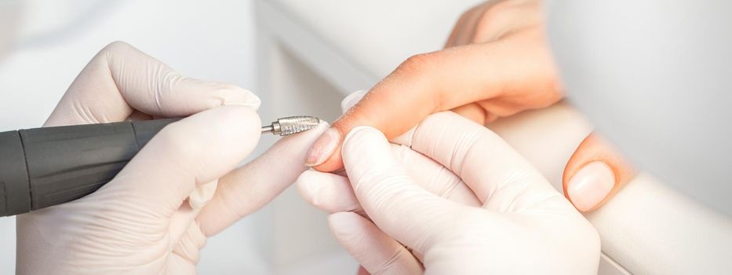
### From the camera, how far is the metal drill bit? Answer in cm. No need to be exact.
~33cm

